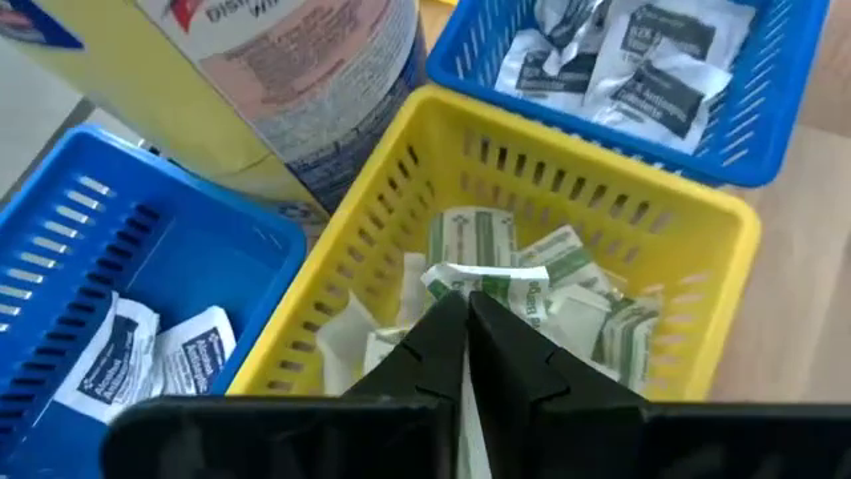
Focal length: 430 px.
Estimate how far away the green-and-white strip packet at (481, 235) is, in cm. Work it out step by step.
Actual span ≈ 3.3 cm
Endpoints: (429, 234), (514, 237)
Span in the image = √((514 − 429)² + (237 − 234)²) = 85 px
Distance from the camera = focal length × actual span / span in the image = 430 × 3.3 / 85 = 16.7 cm
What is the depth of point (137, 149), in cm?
15.5
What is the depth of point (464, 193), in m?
0.182
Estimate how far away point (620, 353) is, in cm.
13.9
